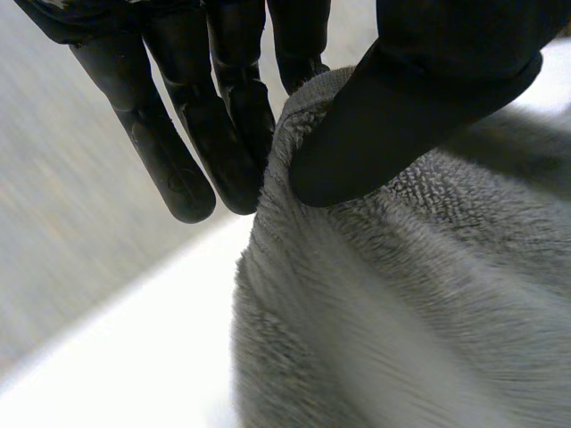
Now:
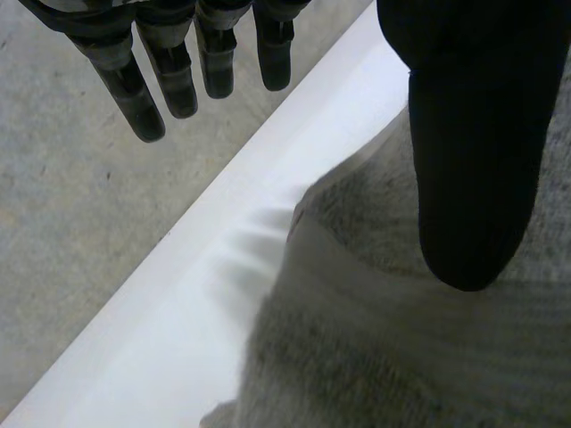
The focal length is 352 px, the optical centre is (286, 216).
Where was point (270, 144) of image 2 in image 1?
[246, 219]
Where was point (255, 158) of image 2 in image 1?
[233, 225]
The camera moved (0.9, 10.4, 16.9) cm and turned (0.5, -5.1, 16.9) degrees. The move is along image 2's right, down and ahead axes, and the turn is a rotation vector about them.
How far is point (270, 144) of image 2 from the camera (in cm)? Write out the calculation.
Match in image 1: (246, 219)
Lens distortion: small
Without the rotation = (246, 219) rotated by (-0.5, 5.1, -16.9) degrees = (280, 229)
Shift in y = 229 − 144 = 85 px
Pixels from centre = 229 − 216 = 13 px
Depth = (focal length × move down − pixels from centre × move ahead) ÷ shift = (352 × 10.4 − 13 × 16.9) ÷ 85 = (3660.8 − 219.7) ÷ 85 = 3441.1 ÷ 85 = 40.5 cm
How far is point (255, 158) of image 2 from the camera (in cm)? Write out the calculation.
Match in image 1: (233, 225)
Lens distortion: small
Without the rotation = (233, 225) rotated by (-0.5, 5.1, -16.9) degrees = (270, 238)
Shift in y = 238 − 158 = 80 px
Pixels from centre = 238 − 216 = 22 px
Depth = (focal length × move down − pixels from centre × move ahead) ÷ shift = (352 × 10.4 − 22 × 16.9) ÷ 80 = (3660.8 − 371.8) ÷ 80 = 3289 ÷ 80 = 41.1 cm
